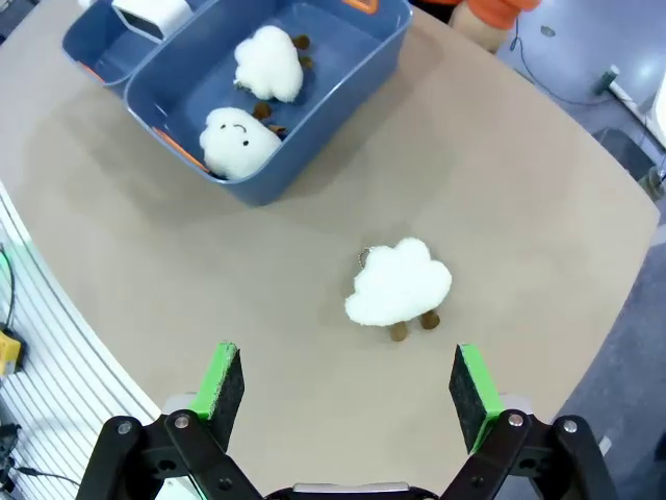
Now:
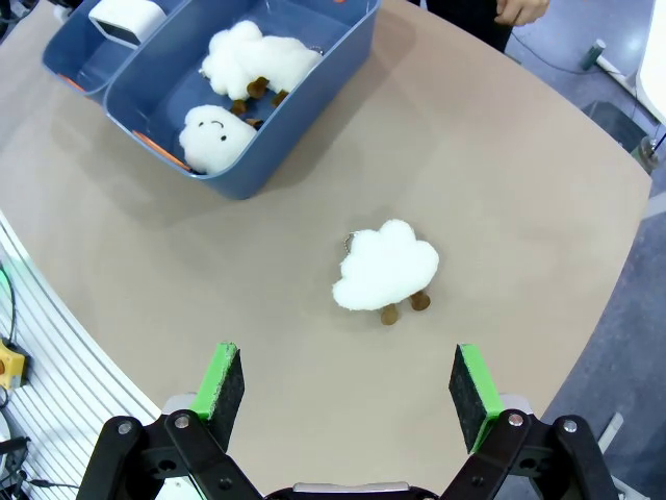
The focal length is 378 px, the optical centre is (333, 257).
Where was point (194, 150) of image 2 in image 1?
[214, 153]
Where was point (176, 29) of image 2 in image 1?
[202, 27]
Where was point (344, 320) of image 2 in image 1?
[354, 334]
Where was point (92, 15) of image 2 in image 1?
[115, 3]
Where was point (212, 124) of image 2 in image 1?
[235, 128]
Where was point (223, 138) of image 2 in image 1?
[245, 142]
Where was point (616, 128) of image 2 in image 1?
[625, 156]
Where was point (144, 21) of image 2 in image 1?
[170, 15]
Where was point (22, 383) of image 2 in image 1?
[16, 370]
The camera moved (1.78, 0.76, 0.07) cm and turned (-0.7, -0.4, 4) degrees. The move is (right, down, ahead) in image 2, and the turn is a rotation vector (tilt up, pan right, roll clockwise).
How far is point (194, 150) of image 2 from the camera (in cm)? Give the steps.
Same point in image 1: (214, 153)
Lens distortion: too large to triangulate
Estimated depth ≈ 35.2 cm
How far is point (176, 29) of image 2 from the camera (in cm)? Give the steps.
Same point in image 1: (202, 27)
Lens distortion: too large to triangulate
Estimated depth ≈ 35.7 cm
